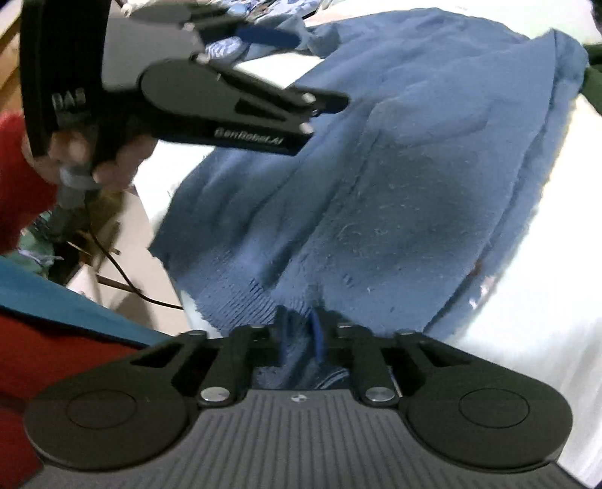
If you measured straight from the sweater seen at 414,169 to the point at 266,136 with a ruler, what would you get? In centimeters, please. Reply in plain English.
About 10.4 centimeters, straight-line.
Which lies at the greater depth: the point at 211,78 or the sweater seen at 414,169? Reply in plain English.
Farther: the sweater seen at 414,169
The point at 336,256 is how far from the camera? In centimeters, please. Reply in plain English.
Roughly 15.9 centimeters from the viewpoint.
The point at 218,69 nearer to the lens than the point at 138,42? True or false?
false
